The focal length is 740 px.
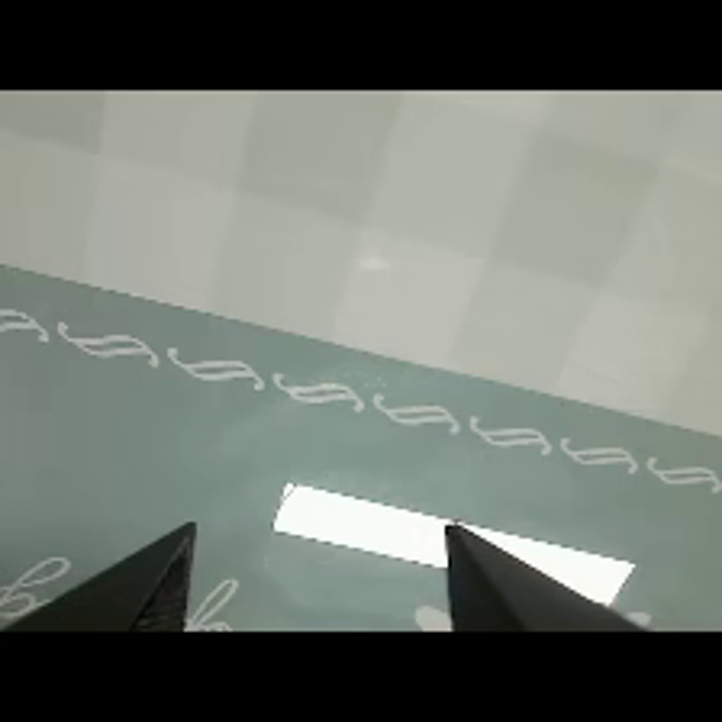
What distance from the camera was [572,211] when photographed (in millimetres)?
223

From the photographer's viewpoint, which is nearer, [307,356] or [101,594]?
[101,594]

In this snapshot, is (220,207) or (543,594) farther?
(220,207)

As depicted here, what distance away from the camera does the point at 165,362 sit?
24.5 cm

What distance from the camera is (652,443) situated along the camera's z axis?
0.266 meters

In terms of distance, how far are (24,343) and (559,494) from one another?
19.6 cm

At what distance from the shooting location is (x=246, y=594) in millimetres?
296

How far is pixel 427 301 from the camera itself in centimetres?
23.7

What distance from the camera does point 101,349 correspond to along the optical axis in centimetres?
24.3

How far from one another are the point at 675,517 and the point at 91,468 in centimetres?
21.9

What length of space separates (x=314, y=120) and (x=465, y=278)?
0.067 m

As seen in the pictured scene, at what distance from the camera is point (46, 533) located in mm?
278

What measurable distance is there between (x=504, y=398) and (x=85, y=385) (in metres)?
0.143

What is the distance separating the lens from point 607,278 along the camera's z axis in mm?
234

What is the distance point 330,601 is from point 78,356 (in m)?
0.139

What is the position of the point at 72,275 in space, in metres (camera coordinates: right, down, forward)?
(-0.075, -0.040, 0.230)

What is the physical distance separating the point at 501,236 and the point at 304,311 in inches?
2.56

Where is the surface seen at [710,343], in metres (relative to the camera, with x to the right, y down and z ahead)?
(0.132, -0.020, 0.247)

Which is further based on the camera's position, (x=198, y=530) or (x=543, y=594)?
(x=198, y=530)

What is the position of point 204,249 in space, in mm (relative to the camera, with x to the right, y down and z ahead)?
(-33, -47, 227)

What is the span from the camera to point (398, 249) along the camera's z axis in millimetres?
228
